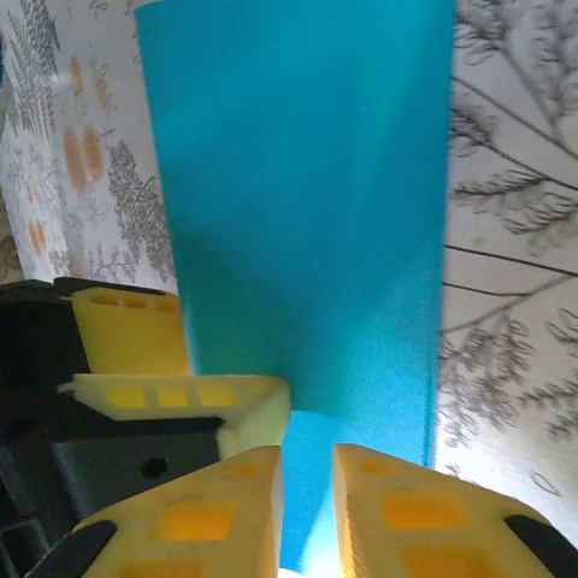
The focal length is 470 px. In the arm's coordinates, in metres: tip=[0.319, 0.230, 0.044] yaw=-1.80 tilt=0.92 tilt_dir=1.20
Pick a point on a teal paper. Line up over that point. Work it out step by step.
Teal paper: pixel (300, 111)
Spot straight below the gripper: (414, 409)
Offset right in the picture ≈ -0.035 m
Offset up in the picture ≈ 0.068 m
Picture right, in the arm's axes = (cos(yaw), sin(yaw)) = (cos(-1.80), sin(-1.80)) = (-0.227, -0.974)
Picture up, in the arm's axes = (-sin(yaw), cos(yaw)) = (0.974, -0.227)
Move = offset right × picture right + offset up × picture up = -0.035 × (-0.227, -0.974) + 0.068 × (0.974, -0.227) = (0.074, 0.019) m
Target = tip + move = (0.319, 0.230) + (0.074, 0.019) = (0.393, 0.249) m
Distance to move = √(0.074² + 0.019²) = 0.076 m
Lined up before the move (within 0.02 m)? 0.076 ≥ 0.02, so no
